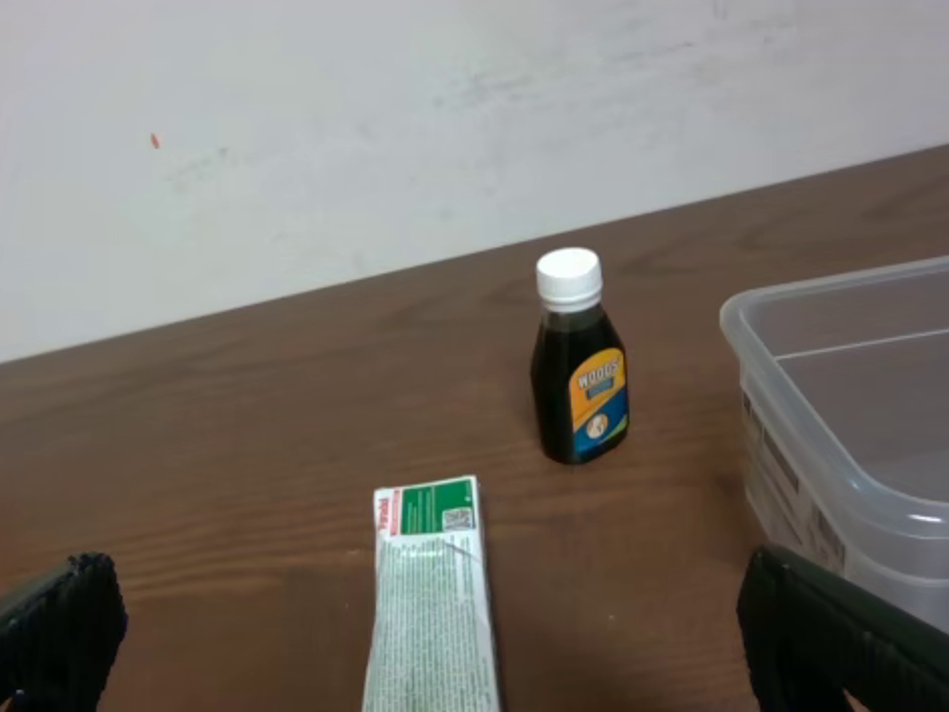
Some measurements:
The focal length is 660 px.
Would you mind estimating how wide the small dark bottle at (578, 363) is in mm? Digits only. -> 45
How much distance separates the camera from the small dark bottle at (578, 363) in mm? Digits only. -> 318
